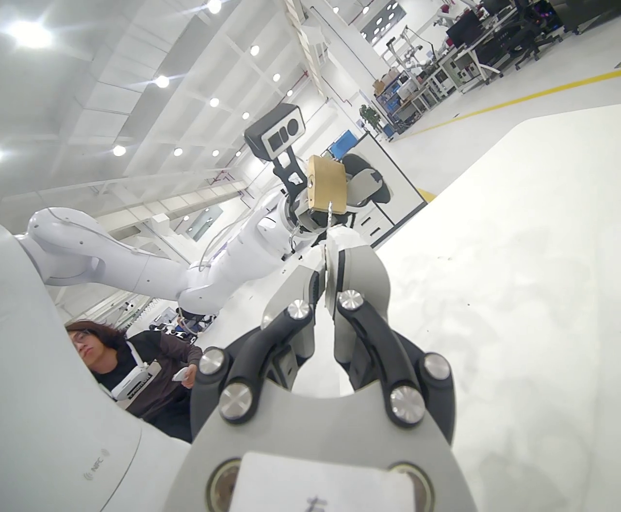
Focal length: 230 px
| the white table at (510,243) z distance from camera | 0.29 m |
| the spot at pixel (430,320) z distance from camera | 0.31 m |
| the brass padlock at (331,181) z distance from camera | 0.25 m |
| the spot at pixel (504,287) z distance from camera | 0.26 m |
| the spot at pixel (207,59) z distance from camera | 4.00 m |
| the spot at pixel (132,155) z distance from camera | 4.31 m |
